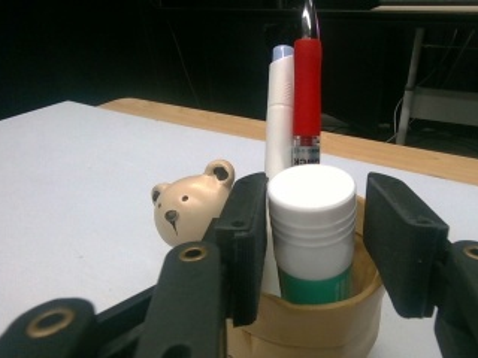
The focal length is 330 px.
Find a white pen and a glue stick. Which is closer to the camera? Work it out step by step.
White pen: pixel (280, 112), depth ≈ 12.9 cm
Glue stick: pixel (312, 230), depth ≈ 7.4 cm
Depths: 7.4 < 12.9
Closer: glue stick
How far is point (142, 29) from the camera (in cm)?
126.3
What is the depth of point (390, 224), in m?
0.079
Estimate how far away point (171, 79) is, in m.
1.380
